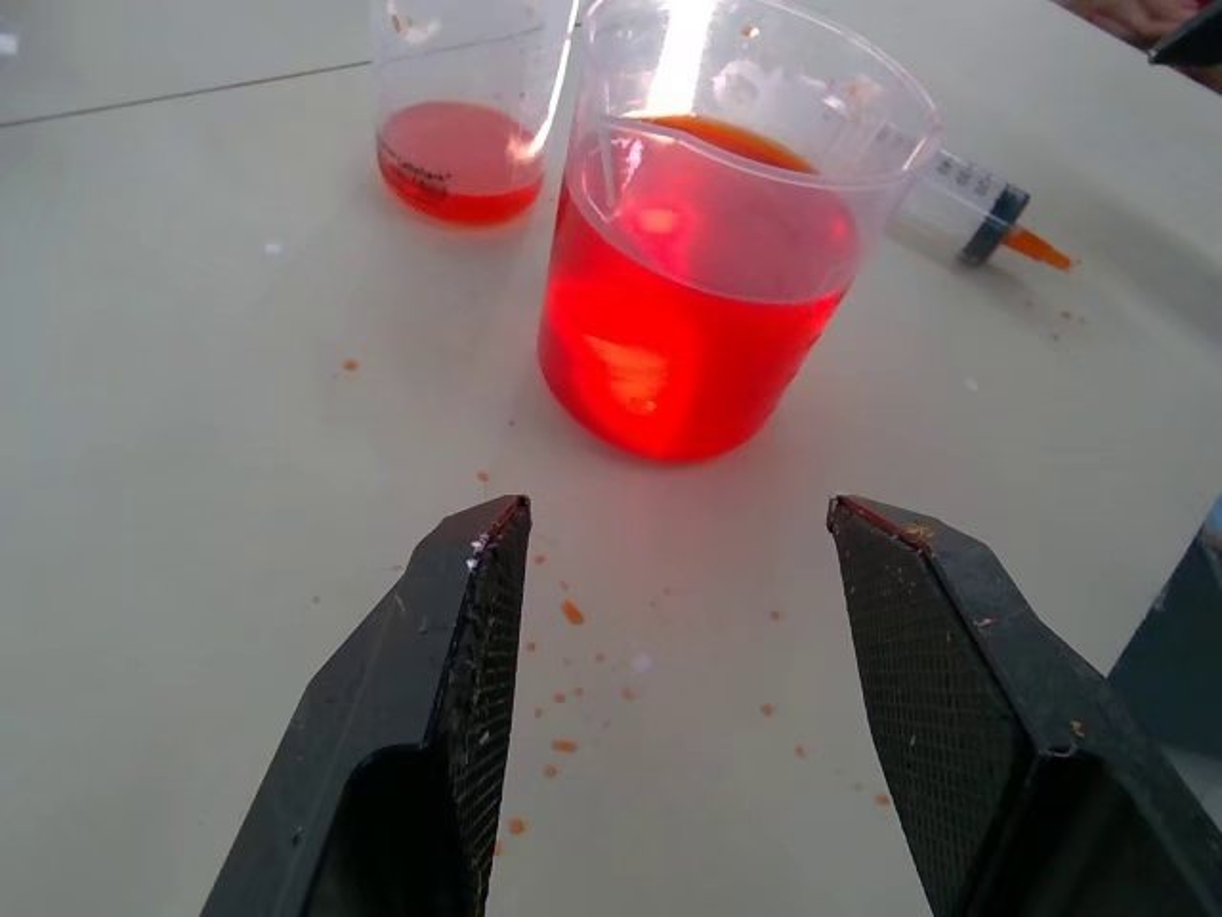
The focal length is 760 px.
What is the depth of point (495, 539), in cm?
8.2
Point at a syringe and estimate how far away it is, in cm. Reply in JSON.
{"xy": [961, 209], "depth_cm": 33.1}
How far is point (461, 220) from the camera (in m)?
0.284
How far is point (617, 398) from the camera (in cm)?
22.0
